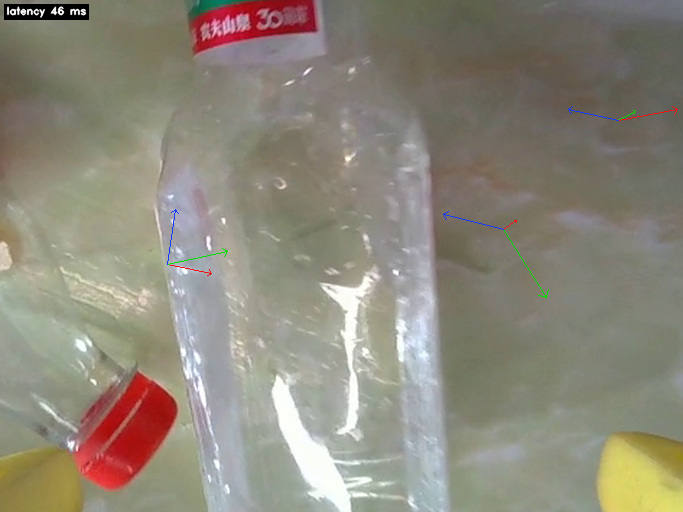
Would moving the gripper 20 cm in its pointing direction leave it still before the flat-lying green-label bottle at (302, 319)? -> No
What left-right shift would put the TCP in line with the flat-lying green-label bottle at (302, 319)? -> Left: 1.0 cm
